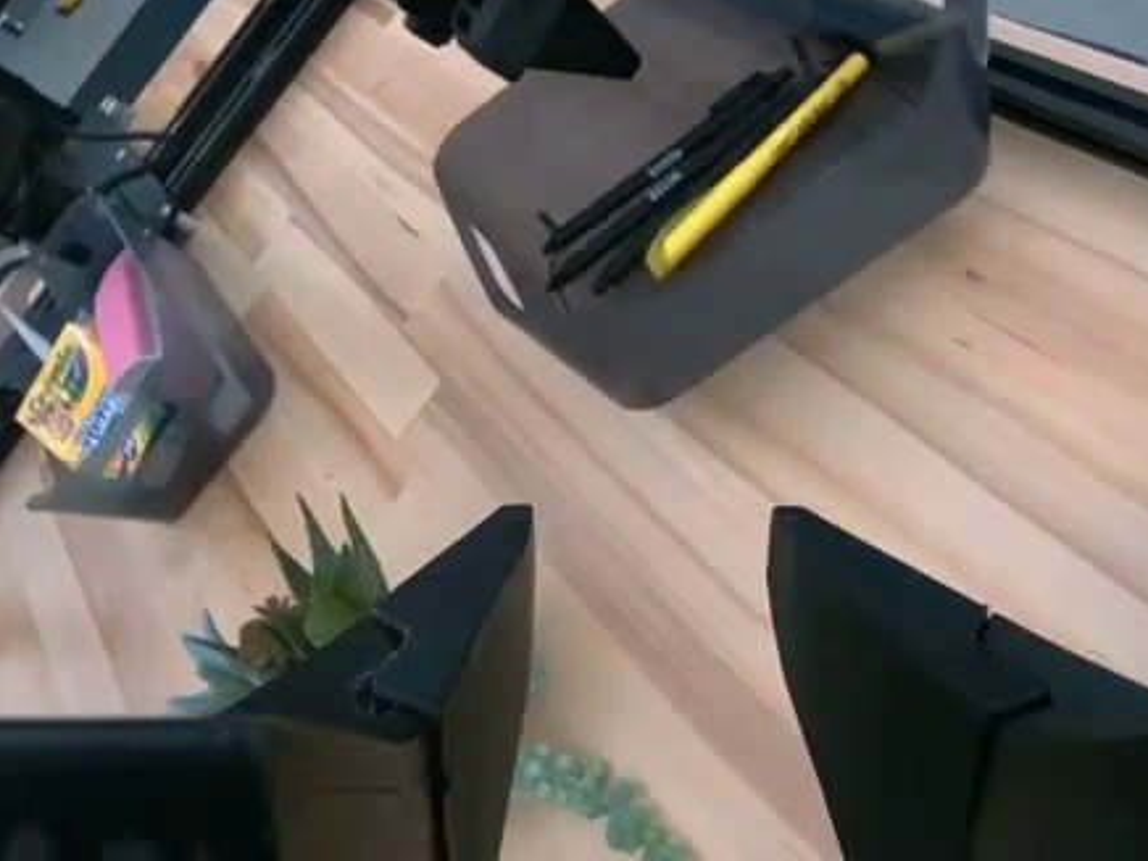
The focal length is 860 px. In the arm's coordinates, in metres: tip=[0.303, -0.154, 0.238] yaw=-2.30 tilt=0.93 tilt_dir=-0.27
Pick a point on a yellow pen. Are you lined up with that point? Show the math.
Yellow pen: pixel (756, 169)
Spot straight below the gripper: (960, 702)
Gap right in the image ~ -0.031 m
Gap up in the image ~ 0.196 m
Image right, in the arm's axes = (cos(yaw), sin(yaw)) = (cos(-2.30), sin(-2.30)) = (-0.666, -0.746)
Image up, in the arm's axes = (-sin(yaw), cos(yaw)) = (0.746, -0.666)
Move = gap right * image right + gap up * image up = -0.031 * (-0.666, -0.746) + 0.196 * (0.746, -0.666) = (0.167, -0.107) m
Goal = tip + move = (0.303, -0.154) + (0.167, -0.107) = (0.470, -0.261) m
Length of the move = sqrt(0.167**2 + (-0.107)**2) = 0.198 m
Lined up (within 0.02 m)? 0.198 >= 0.02, so no
